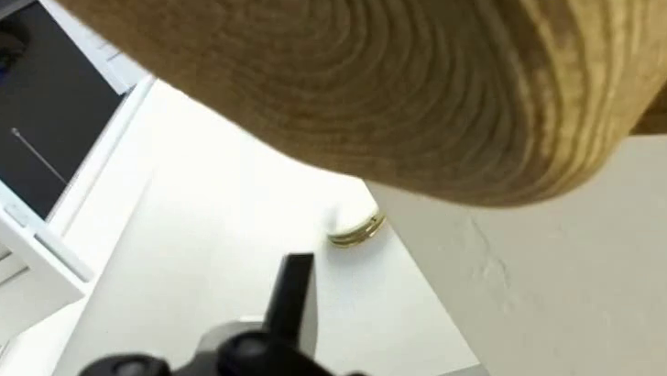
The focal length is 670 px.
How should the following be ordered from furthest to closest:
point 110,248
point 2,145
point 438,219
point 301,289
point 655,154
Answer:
point 2,145 → point 110,248 → point 438,219 → point 655,154 → point 301,289

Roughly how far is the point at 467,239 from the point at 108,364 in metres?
0.288

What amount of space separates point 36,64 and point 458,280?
208.8 cm

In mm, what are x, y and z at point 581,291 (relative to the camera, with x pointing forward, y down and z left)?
(381, 60, -144)

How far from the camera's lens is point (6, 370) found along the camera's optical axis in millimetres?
1146

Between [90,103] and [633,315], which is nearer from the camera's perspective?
[633,315]

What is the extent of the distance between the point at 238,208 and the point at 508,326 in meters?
1.410

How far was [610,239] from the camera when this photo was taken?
1.182ft

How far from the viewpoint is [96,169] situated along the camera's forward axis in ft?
5.048

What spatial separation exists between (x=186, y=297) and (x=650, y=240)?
4.224 feet

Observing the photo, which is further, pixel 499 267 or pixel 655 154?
pixel 499 267

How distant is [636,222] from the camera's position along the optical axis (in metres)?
0.353

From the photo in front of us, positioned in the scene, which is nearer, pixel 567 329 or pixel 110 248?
pixel 567 329

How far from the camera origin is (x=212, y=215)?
5.723ft

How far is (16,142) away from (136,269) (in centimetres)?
78.1

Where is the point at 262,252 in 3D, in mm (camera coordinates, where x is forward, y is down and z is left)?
(1612, 153, 167)

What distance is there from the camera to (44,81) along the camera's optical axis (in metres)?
2.193

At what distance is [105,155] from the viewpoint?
1592 millimetres

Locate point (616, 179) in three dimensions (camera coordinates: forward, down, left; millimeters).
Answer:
(344, -5, -148)

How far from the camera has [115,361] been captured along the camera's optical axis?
110 millimetres

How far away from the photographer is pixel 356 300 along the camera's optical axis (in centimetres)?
131.2

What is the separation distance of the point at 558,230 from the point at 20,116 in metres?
2.053

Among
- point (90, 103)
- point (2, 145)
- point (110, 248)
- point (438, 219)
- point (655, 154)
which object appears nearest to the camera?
point (655, 154)
